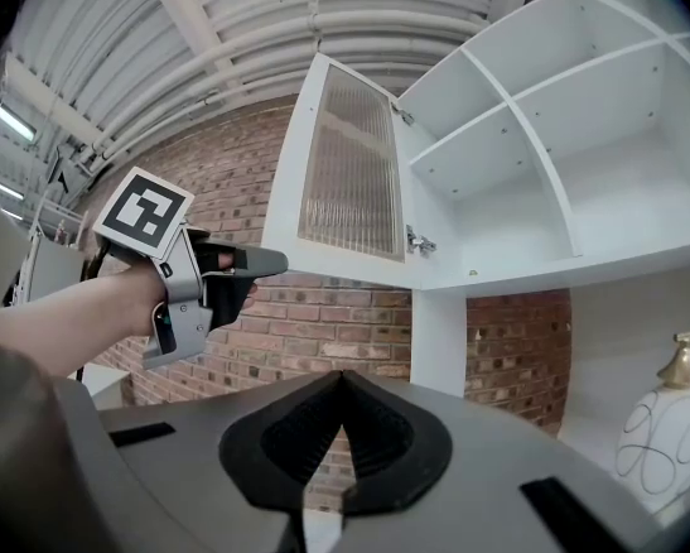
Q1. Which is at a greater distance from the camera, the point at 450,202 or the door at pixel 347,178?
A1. point at 450,202

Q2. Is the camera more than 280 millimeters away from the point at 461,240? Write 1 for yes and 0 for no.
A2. 1

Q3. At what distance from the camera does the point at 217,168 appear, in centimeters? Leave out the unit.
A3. 85.8

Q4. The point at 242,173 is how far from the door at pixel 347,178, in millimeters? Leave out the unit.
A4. 786

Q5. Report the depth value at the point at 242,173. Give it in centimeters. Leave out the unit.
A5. 82.0

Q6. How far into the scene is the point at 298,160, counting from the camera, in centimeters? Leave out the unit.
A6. 28.6

